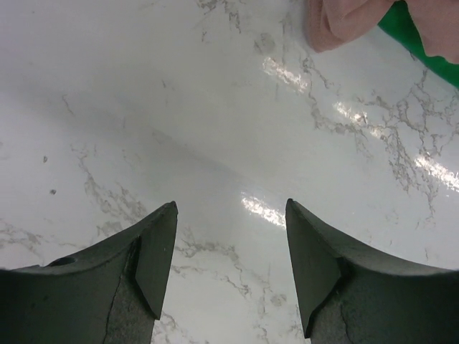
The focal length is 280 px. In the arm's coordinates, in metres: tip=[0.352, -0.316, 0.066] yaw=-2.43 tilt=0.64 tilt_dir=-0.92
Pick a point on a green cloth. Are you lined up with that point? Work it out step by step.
Green cloth: at (397, 24)
Going straight down, the gripper lands at: (228, 182)
Gap right in the image ~ 0.104 m
Gap up in the image ~ 0.101 m
Image right, in the arm's axes = (cos(yaw), sin(yaw)) = (cos(-2.43), sin(-2.43)) = (-0.757, -0.653)
Image up, in the arm's axes = (-sin(yaw), cos(yaw)) = (0.653, -0.757)
Move = gap right * image right + gap up * image up = 0.104 * (-0.757, -0.653) + 0.101 * (0.653, -0.757) = (-0.013, -0.144) m
New position = tip + move = (0.352, -0.316) + (-0.013, -0.144) = (0.339, -0.460) m
Length of the move = sqrt((-0.013)**2 + (-0.144)**2) = 0.145 m
Lined up (within 0.02 m)? 0.145 >= 0.02, so no
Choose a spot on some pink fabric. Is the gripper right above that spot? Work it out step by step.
Pink fabric: at (337, 21)
Going straight down, the gripper lands at: (228, 182)
Gap right in the image ~ 0.056 m
Gap up in the image ~ 0.094 m
Image right, in the arm's axes = (cos(yaw), sin(yaw)) = (cos(-2.43), sin(-2.43)) = (-0.757, -0.653)
Image up, in the arm's axes = (-sin(yaw), cos(yaw)) = (0.653, -0.757)
Move = gap right * image right + gap up * image up = 0.056 * (-0.757, -0.653) + 0.094 * (0.653, -0.757) = (0.019, -0.108) m
New position = tip + move = (0.352, -0.316) + (0.019, -0.108) = (0.371, -0.424) m
Length of the move = sqrt(0.019**2 + (-0.108)**2) = 0.110 m
Lined up (within 0.02 m)? 0.110 >= 0.02, so no
